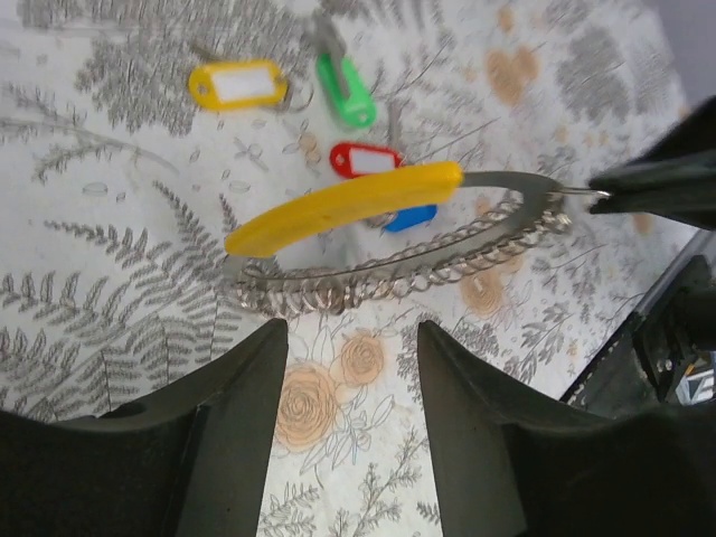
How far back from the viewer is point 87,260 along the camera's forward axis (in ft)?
0.55

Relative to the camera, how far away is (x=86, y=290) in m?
0.17

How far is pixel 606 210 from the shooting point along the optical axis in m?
0.13

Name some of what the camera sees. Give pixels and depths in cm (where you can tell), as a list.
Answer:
- keys (364, 159): 24.8 cm
- keyring (526, 182)

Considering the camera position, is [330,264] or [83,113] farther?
[330,264]

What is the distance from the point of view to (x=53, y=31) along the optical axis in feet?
0.56

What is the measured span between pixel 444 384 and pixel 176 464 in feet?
0.21

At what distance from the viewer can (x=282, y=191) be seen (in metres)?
0.22

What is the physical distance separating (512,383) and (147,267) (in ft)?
0.49

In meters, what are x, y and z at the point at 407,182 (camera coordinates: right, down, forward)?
(0.013, -0.025, 0.117)

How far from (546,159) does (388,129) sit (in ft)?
0.54

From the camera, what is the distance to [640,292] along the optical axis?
1.354ft

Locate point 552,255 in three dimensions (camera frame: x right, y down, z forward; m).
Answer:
(0.150, -0.015, 0.339)

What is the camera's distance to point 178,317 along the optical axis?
0.18m

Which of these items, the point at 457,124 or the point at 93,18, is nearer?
the point at 93,18

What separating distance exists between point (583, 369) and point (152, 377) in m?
0.31

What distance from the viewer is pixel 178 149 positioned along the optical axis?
0.19 meters

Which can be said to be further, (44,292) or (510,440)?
(44,292)
